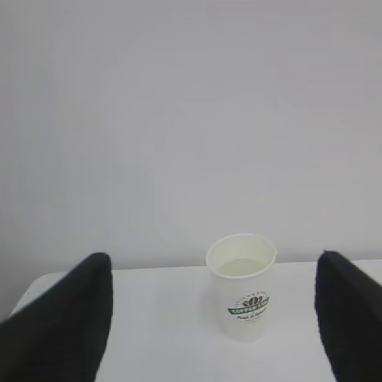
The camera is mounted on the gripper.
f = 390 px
1. Quick one: depth of the paper cup @ <243, 287>? Use millimeters. Leave out the unit.
445
2. Depth estimate for the spot at <22, 196>, please. Use millimeters. Leave out the unit.
635
3. Please compute the straight-line distance between the paper cup @ <243, 287> and the spot at <183, 130>. Use millimeters. Leave out the unit.
236
4. Estimate, in the real 3D scene, the distance from the spot at <243, 108> to the spot at <42, 208>. Use millimeters. Leave out the unit.
359
5. Now find how far the spot at <60, 198> is from the spot at <248, 179>. Use millimeters. Leave out the unit.
298
